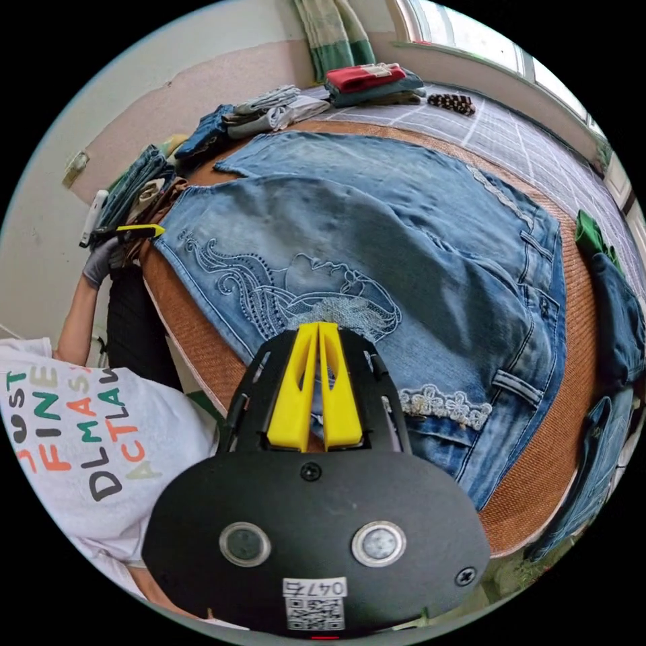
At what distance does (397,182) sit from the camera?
24.8 centimetres

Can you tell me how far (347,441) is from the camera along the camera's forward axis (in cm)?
6.0

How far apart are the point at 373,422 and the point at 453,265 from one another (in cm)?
17.9

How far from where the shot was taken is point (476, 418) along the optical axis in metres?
0.14

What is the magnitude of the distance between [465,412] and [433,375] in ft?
0.18

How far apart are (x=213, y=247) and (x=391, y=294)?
0.30 m

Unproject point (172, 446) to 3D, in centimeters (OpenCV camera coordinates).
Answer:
(-29.9, 23.1, 25.7)

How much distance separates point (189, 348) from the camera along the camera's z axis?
269 mm

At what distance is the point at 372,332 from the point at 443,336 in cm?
7.5

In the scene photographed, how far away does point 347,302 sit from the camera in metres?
0.21

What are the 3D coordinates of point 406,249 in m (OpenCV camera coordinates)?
(0.086, -0.083, 0.179)

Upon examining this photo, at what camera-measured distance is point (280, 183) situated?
257 mm

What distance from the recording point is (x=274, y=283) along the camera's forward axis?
0.24m

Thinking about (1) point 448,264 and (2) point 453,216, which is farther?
(2) point 453,216

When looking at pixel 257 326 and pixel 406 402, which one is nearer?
pixel 406 402

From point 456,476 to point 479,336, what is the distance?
0.485 ft

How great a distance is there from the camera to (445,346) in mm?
171

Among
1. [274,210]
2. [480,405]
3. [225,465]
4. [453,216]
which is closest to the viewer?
[225,465]

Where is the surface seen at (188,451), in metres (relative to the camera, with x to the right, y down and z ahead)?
(-0.277, 0.249, 0.279)

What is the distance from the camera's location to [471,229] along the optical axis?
0.647ft

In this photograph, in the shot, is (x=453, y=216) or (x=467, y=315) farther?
(x=453, y=216)

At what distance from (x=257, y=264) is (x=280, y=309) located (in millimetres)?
85

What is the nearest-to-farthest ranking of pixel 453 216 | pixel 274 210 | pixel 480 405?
pixel 480 405, pixel 453 216, pixel 274 210
